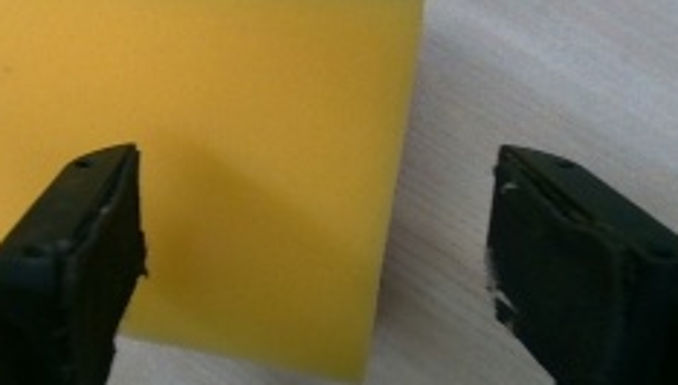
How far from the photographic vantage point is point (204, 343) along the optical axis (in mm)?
125

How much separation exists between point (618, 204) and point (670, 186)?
67 mm

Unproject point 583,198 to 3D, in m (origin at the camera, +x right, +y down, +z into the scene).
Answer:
(0.030, 0.001, 0.083)

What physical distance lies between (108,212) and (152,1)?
0.222ft

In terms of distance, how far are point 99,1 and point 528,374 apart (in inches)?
4.73

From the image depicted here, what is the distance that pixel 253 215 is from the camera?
0.126m

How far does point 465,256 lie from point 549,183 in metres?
0.054

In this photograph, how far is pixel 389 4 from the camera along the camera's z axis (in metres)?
0.128

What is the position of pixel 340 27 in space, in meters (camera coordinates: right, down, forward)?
(0.000, -0.034, 0.127)

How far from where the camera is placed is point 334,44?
0.417 ft

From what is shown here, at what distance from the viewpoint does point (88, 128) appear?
0.127 meters

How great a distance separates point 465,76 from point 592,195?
6.4 cm

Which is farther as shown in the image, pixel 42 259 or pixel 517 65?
pixel 517 65

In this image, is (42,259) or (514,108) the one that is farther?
(514,108)

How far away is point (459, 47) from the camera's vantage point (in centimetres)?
14.3

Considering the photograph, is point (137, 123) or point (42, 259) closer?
point (42, 259)

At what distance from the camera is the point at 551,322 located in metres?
0.087

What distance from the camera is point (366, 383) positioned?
0.458 feet

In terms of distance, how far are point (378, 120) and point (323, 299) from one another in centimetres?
3.7

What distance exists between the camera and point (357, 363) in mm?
123

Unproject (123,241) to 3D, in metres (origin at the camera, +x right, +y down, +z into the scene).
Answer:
(-0.029, 0.007, 0.084)
